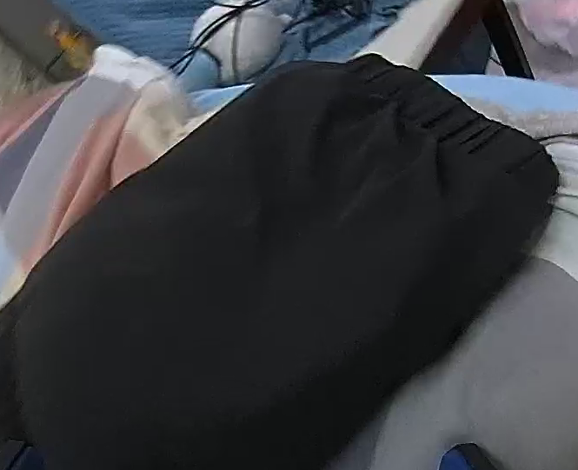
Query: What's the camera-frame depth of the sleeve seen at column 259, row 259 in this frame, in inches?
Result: Its depth is about 6.0 in.
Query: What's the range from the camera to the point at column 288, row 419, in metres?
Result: I'd say 0.133 m.
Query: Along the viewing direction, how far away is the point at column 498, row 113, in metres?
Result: 0.213 m.
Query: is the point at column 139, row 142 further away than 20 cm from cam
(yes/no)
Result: Yes
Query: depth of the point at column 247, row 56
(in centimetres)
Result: The camera is 70.4 cm from the point at column 247, row 56.
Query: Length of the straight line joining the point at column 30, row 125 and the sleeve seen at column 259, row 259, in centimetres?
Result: Roughly 58.7 cm.
